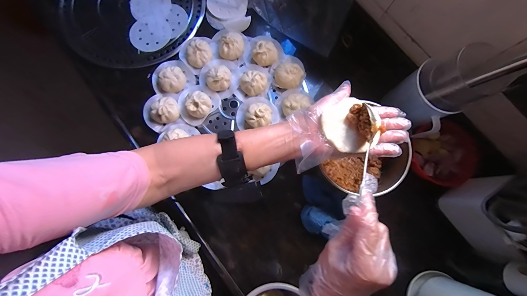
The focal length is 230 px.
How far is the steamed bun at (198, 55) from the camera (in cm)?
53.5
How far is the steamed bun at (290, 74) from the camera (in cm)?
52.9
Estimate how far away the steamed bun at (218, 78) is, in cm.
51.9
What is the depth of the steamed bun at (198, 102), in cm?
50.5
